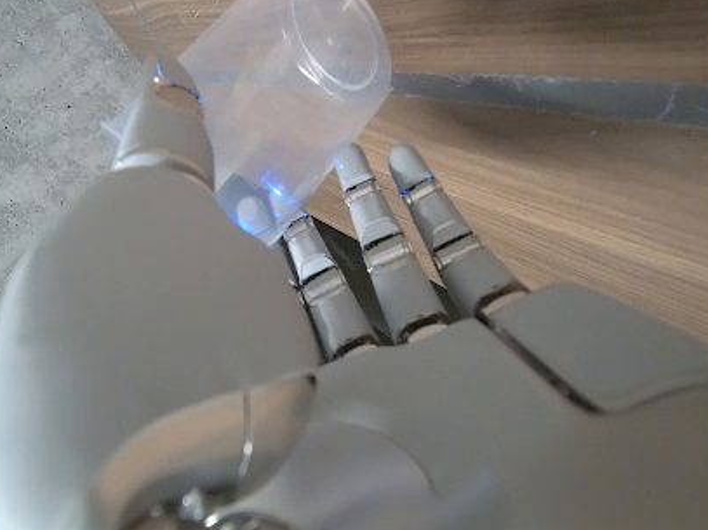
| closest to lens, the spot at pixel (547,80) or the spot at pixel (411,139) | The spot at pixel (547,80). |
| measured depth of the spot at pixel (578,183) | 23.7cm. |
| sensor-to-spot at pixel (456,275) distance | 11.9cm. |
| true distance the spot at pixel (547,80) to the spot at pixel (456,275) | 13.4cm. |
